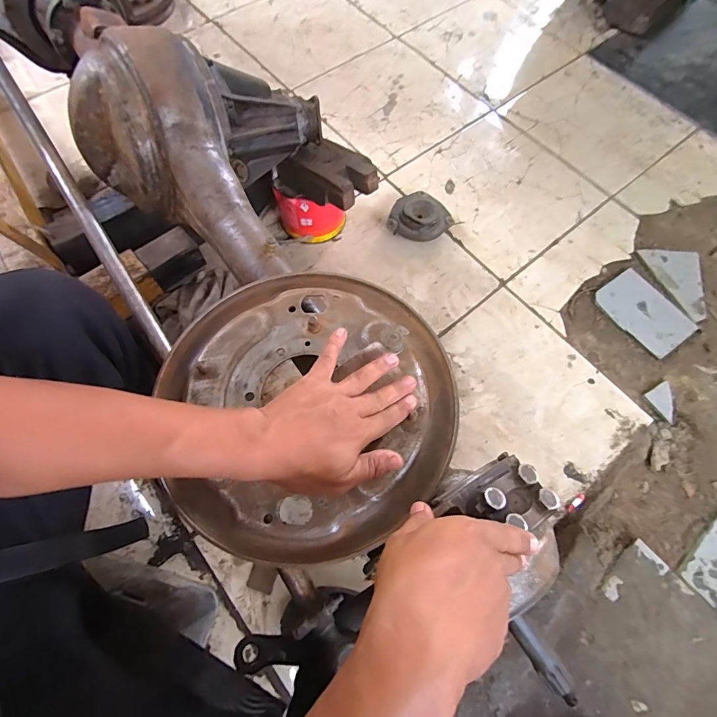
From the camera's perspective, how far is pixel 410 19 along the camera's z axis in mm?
1220

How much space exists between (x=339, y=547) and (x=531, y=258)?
803mm

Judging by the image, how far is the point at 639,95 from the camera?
3.694 ft

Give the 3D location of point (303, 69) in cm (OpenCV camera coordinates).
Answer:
(-15.7, -81.7, 113.7)

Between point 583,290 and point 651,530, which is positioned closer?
point 651,530

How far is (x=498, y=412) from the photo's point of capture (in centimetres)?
78.3

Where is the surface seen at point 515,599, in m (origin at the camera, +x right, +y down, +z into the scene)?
(0.132, 0.203, 0.337)

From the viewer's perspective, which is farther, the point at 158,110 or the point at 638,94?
the point at 638,94

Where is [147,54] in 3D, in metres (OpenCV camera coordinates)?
(-0.272, -0.392, 0.518)

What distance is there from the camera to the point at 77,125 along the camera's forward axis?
54.0cm

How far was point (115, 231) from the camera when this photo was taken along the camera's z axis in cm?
74.7

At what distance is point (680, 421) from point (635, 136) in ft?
2.519

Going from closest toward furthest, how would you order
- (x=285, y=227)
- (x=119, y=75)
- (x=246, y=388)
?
1. (x=246, y=388)
2. (x=119, y=75)
3. (x=285, y=227)

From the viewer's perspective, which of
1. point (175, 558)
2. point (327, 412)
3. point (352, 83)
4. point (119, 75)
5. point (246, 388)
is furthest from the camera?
point (352, 83)

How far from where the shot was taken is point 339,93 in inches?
43.69

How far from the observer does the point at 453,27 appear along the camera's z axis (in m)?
1.213

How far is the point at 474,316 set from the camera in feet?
2.840

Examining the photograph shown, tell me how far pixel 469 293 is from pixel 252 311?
1.885 ft

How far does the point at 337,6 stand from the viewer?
1222 millimetres

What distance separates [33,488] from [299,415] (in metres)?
0.185

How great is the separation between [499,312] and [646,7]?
114.4 cm

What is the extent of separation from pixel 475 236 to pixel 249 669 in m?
0.888

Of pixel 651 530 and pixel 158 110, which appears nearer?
pixel 158 110
